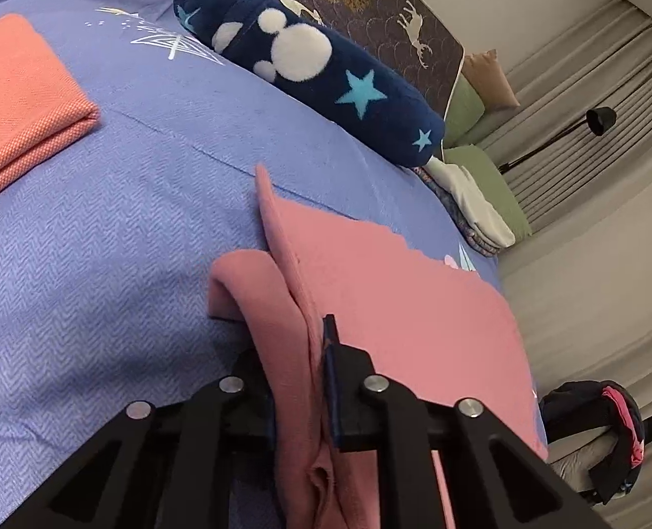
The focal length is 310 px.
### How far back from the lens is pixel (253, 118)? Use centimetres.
Around 19.0 centimetres

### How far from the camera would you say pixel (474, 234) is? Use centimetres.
Around 41.1 centimetres

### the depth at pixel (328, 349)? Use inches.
Around 3.7 inches

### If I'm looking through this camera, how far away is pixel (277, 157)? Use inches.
Around 7.2 inches

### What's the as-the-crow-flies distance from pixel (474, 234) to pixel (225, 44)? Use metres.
Around 0.402 metres

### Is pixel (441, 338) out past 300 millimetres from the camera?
No

